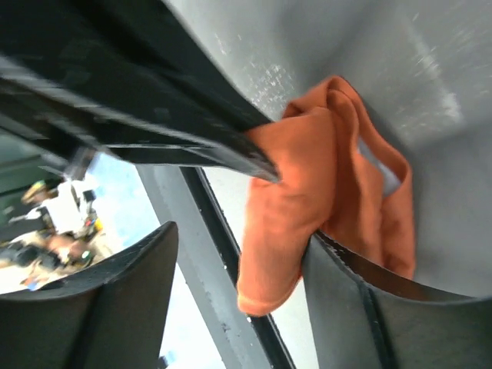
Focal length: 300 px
### Give the horizontal offset in the image from the fingertips to the orange cloth at (x=328, y=191).
3.7cm right.

### What distance separates the orange cloth at (x=328, y=191) from the camera?
Close to 12.1cm.

